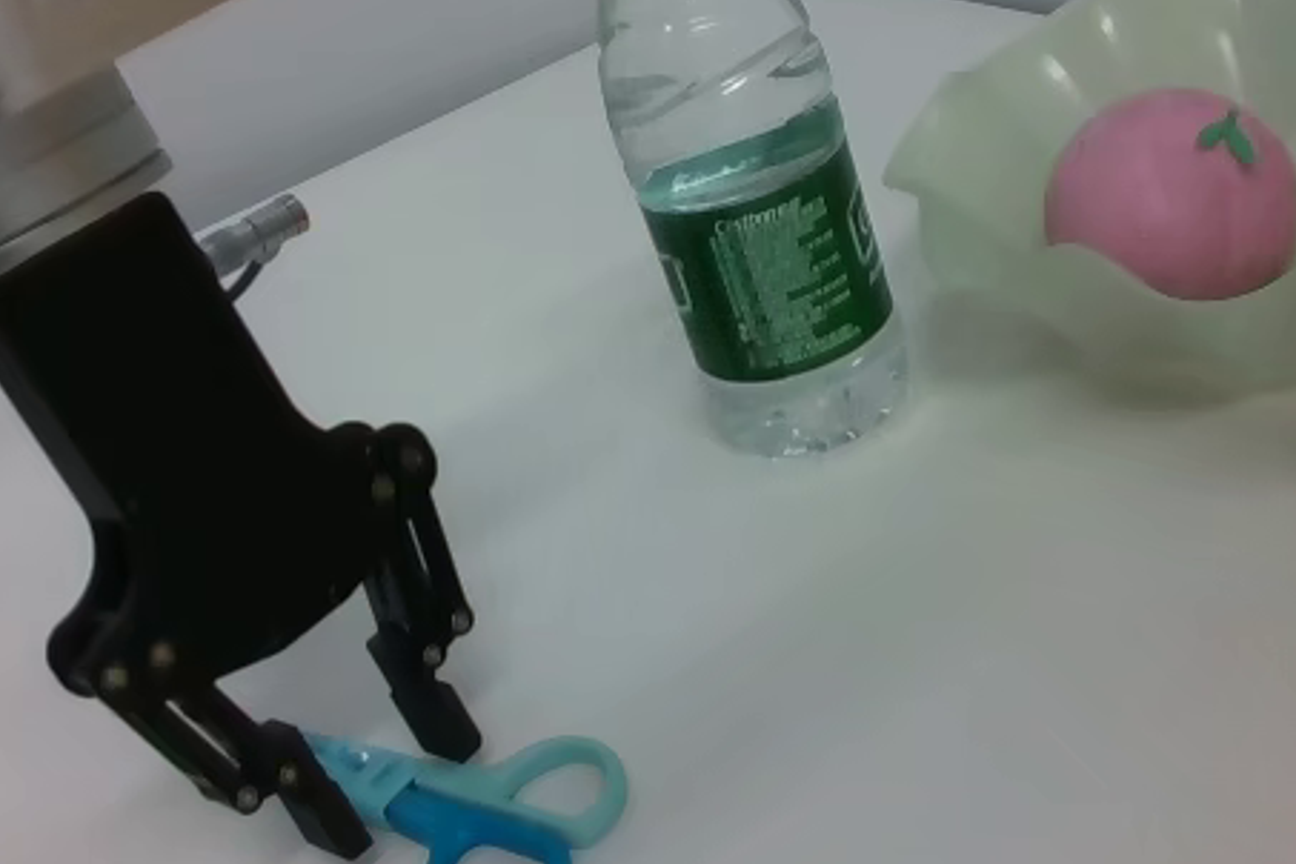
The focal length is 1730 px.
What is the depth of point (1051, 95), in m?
0.54
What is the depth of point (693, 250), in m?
0.46
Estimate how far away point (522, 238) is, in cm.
69.5
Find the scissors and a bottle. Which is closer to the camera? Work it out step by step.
Scissors: pixel (456, 808), depth ≈ 39.3 cm
Bottle: pixel (716, 90), depth ≈ 43.6 cm
Comparison: 39.3 < 43.6
Closer to the camera: scissors
